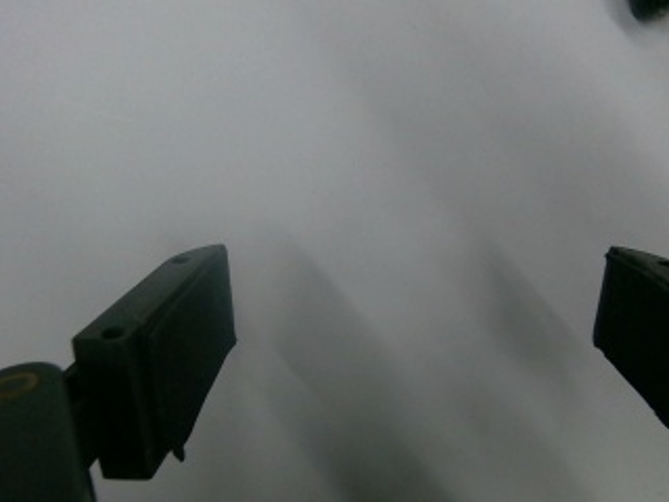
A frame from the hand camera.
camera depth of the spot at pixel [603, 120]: 11 centimetres
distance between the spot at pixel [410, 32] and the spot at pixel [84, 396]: 11 centimetres
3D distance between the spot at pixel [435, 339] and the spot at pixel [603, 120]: 7 centimetres
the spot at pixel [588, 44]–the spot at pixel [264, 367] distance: 12 centimetres
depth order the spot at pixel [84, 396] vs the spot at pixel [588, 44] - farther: the spot at pixel [588, 44]
